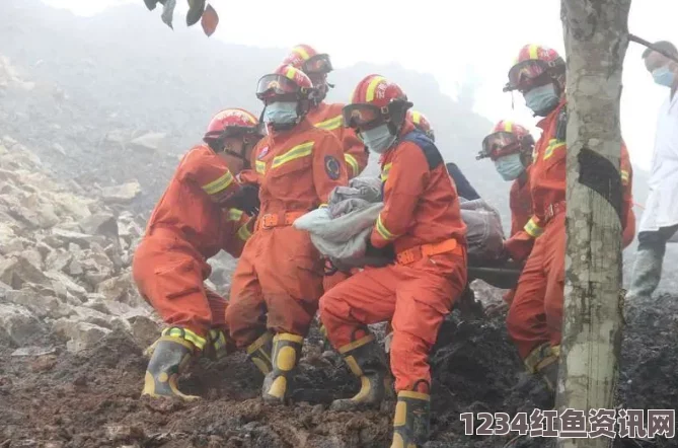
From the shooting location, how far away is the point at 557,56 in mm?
4723

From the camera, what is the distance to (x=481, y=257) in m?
4.87

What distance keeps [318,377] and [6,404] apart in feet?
6.44

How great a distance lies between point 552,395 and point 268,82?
2.73 meters

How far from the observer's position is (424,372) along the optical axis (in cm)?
345

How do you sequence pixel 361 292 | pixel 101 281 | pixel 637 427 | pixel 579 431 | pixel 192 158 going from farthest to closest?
1. pixel 101 281
2. pixel 192 158
3. pixel 361 292
4. pixel 637 427
5. pixel 579 431

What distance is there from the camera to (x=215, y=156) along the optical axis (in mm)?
4930

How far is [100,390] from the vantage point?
171 inches

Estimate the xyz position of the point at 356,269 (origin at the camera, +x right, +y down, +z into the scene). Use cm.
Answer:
(11, 30, 455)

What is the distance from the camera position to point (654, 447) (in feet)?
10.7

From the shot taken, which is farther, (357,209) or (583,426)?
(357,209)

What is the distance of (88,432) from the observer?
3459mm

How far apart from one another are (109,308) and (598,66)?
18.9 ft

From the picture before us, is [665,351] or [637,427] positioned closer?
[637,427]

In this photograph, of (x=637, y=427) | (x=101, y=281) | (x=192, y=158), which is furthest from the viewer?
(x=101, y=281)

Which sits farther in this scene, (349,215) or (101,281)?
(101,281)

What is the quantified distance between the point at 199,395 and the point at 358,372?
1200mm

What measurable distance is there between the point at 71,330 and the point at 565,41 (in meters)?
4.65

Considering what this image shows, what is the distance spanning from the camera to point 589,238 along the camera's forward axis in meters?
2.53

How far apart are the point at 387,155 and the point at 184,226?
1683mm

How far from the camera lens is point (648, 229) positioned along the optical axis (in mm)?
7008

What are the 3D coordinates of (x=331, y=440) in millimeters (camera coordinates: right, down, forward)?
(-34, 1031, 3297)

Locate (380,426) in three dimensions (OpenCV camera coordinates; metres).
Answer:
(0.21, 1.03, 3.52)
